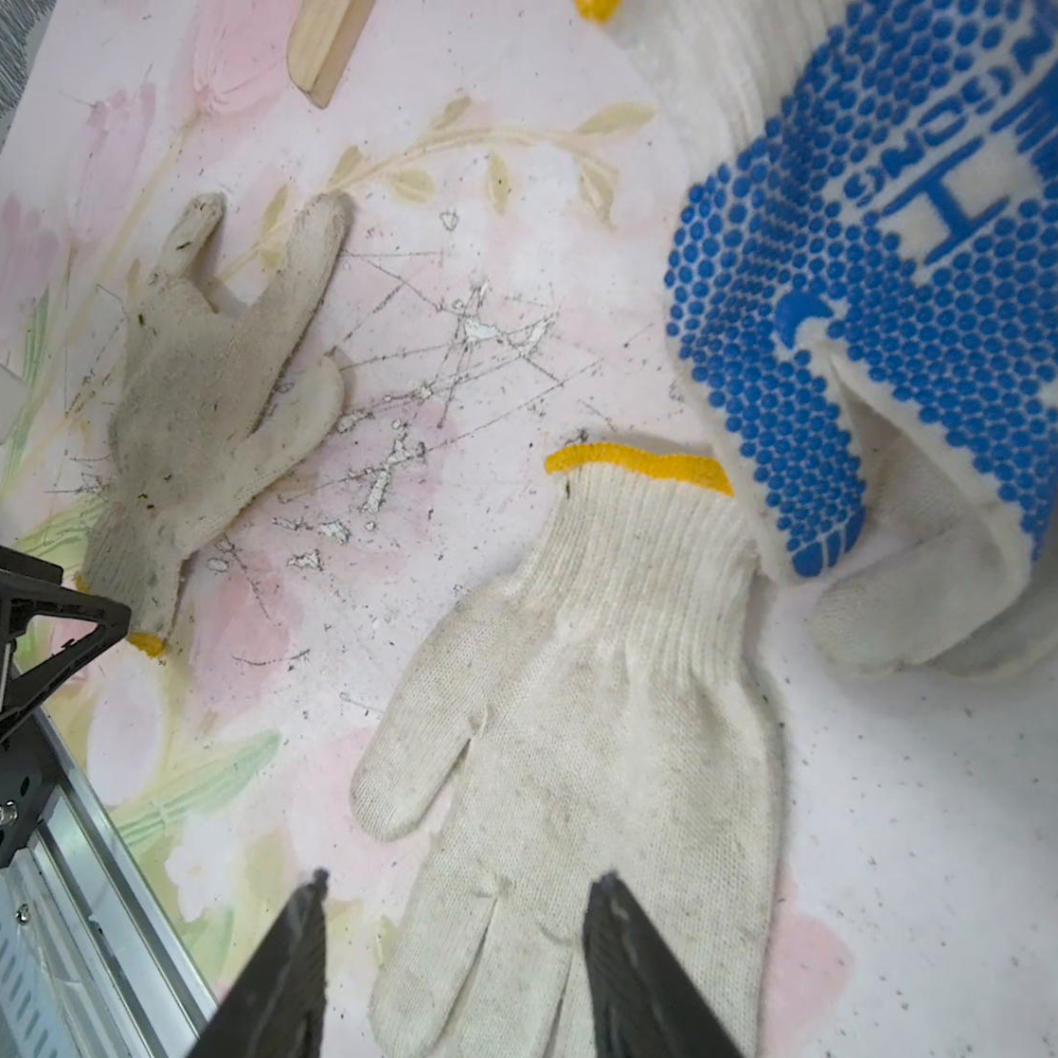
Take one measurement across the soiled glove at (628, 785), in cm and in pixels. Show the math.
Real span ≈ 14.9 cm
Edge pixels: (354, 810), (780, 772)
Apparent span = √((780 − 354)² + (810 − 772)²) = 428 px
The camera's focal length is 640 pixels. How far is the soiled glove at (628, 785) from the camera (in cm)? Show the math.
Depth = focal length × real span ÷ apparent span = 640 × 14.9 ÷ 428 = 22.3 cm
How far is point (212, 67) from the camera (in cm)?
35.8
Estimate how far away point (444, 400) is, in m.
0.254
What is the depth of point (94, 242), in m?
0.402
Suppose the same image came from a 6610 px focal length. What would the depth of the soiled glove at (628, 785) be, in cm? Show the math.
Depth = focal length × real span ÷ apparent span = 6610 × 14.9 ÷ 428 = 230.1 cm
